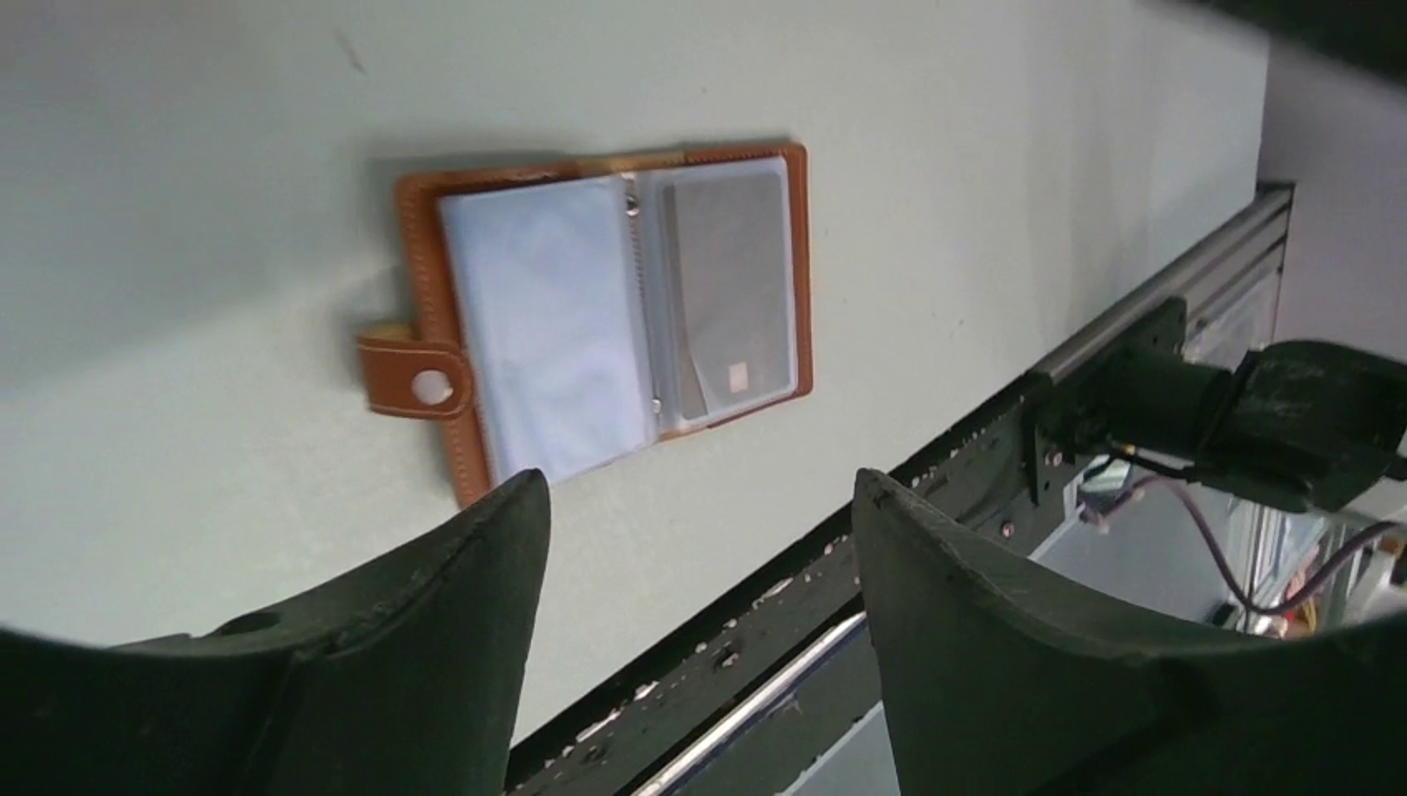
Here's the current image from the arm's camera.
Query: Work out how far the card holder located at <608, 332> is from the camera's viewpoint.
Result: about 0.239 m
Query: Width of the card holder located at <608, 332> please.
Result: about 0.101 m
